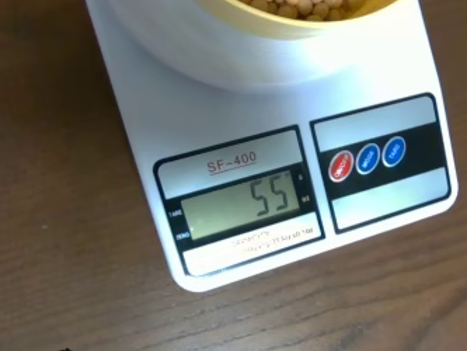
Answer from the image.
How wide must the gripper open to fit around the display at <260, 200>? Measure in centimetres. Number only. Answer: 1.8
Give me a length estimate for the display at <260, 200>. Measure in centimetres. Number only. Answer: 5.1
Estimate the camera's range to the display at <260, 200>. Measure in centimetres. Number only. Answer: 21.0
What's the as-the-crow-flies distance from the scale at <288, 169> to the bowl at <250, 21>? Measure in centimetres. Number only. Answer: 7.5
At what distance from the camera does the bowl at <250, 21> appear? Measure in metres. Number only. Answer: 0.149
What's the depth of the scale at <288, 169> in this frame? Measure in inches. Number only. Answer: 8.3
